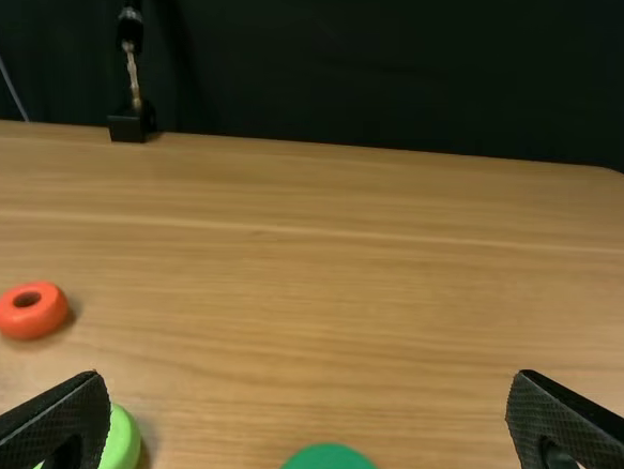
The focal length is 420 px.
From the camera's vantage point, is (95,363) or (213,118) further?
(213,118)

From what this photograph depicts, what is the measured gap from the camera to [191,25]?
616mm

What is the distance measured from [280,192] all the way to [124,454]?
0.322 metres

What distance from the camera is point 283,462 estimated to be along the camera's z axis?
22.0 centimetres

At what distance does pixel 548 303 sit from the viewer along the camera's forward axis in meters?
0.352

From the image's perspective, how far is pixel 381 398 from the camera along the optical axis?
259 mm

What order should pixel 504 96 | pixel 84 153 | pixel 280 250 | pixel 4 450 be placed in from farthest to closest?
1. pixel 504 96
2. pixel 84 153
3. pixel 280 250
4. pixel 4 450

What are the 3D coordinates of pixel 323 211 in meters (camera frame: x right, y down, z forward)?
(0.012, -0.024, 0.446)

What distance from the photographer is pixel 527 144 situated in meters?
0.675

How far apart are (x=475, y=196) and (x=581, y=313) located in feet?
0.652

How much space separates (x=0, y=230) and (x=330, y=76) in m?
0.477

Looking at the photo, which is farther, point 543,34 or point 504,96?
point 504,96

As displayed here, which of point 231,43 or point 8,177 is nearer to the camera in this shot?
point 8,177

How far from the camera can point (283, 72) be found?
64.3 cm

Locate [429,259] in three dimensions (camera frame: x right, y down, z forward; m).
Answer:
(0.110, 0.024, 0.389)

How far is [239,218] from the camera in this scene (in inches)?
16.50

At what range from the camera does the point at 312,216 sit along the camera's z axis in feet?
1.428

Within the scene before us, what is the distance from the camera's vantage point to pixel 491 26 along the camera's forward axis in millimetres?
593

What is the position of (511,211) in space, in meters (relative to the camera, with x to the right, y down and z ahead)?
(0.230, -0.027, 0.483)

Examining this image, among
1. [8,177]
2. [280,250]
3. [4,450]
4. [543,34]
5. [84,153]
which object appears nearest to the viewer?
[4,450]

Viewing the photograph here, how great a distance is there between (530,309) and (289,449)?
0.762ft

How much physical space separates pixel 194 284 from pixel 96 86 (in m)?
0.495

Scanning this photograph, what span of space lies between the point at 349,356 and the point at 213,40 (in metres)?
0.536
